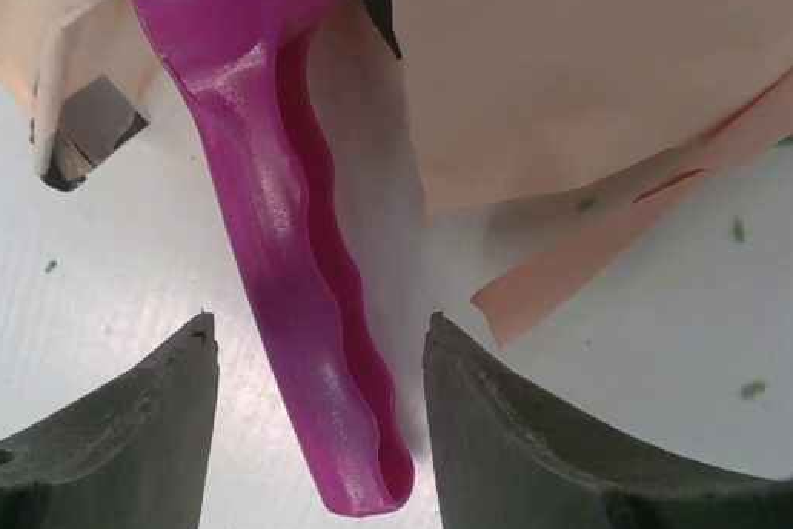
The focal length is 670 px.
how far forward along the tool axis is the magenta scoop relative to the finger tips
No need to be exact. 3cm
